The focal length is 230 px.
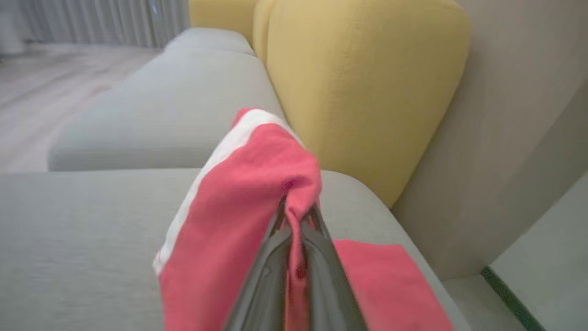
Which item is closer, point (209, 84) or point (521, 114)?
point (521, 114)

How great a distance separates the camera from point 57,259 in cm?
21.6

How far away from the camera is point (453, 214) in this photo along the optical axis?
21.02 inches

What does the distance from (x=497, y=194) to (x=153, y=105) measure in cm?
81.2

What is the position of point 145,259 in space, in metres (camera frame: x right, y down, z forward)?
(-0.154, 0.078, 0.231)

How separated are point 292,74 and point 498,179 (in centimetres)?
61.1

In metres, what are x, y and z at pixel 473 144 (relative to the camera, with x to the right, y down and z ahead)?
(0.384, -0.085, 0.478)

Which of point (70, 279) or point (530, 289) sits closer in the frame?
point (70, 279)

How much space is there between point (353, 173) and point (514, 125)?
0.32 meters

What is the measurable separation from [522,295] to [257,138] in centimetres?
86.0

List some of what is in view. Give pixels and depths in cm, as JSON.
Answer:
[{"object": "garment", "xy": [248, 207], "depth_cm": 11.0}]

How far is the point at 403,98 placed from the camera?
46.3cm

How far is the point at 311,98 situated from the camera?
545mm

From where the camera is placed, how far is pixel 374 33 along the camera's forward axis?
392 millimetres

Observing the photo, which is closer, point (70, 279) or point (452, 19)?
point (70, 279)

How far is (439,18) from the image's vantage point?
396 millimetres

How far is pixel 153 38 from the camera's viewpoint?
2795mm

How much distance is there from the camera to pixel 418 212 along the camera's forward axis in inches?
24.77
